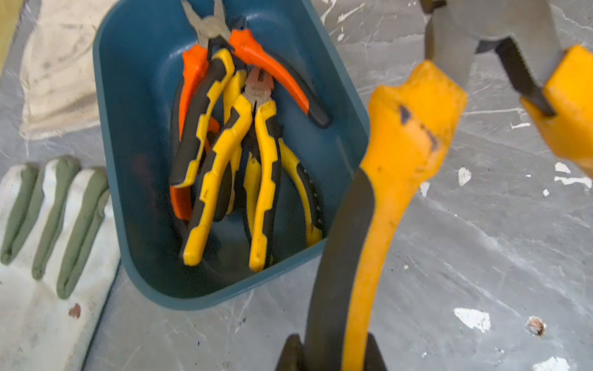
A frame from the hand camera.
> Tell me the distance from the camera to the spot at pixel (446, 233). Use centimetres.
23.1
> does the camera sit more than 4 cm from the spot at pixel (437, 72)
yes
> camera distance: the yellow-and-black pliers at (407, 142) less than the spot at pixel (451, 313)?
yes
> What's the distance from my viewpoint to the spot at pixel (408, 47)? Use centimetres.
27.8
